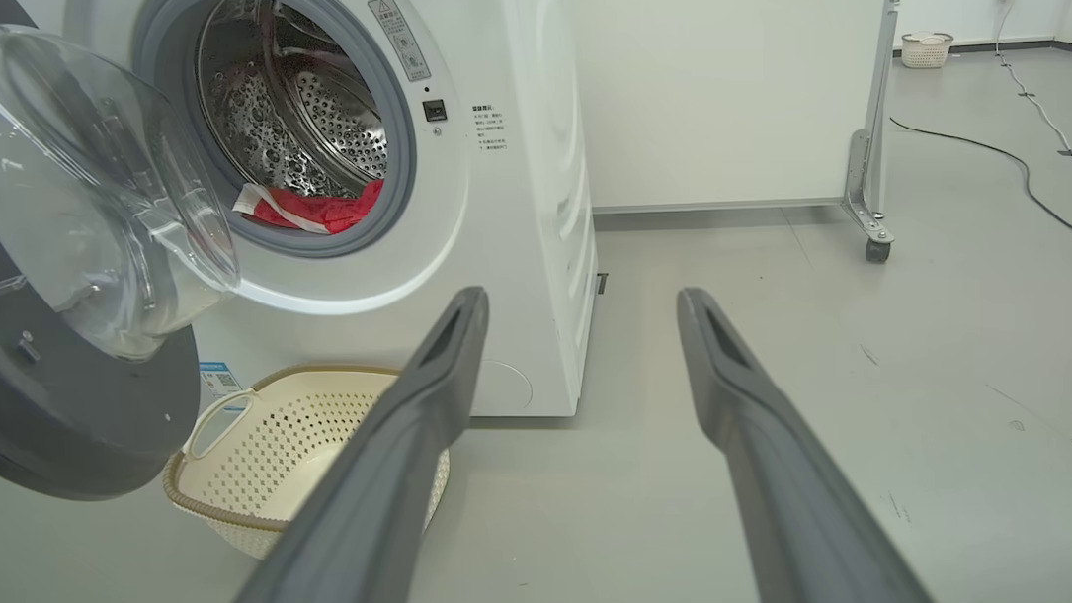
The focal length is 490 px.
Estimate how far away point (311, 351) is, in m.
0.664
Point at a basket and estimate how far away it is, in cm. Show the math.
Position in the image: (258, 455)
Edges: (207, 521), (319, 367)
Size in pixels = √((319 - 207)² + (521 - 367)²) = 190 px
Real size ≈ 23.1 cm
Distance = focal length · real size / size in pixels = 490 · 23.1 / 190 = 59.6 cm
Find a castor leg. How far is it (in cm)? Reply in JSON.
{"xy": [876, 248], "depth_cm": 92.7}
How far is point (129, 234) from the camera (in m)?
0.360
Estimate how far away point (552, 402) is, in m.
0.669
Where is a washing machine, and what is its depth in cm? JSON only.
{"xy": [525, 159], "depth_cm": 48.8}
